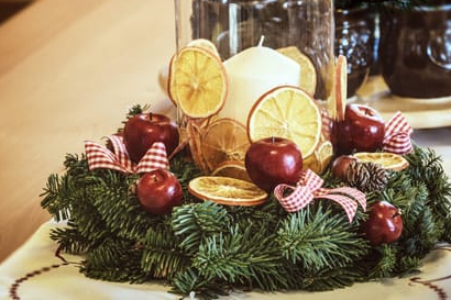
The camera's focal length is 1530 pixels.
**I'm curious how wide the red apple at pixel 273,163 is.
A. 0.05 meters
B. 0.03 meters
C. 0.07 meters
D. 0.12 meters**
A

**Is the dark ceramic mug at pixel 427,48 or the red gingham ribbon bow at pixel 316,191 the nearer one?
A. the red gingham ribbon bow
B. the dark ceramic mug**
A

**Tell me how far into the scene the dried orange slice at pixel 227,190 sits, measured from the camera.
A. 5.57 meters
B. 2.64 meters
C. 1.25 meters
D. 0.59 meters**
C

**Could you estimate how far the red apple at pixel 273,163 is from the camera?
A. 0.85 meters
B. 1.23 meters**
B

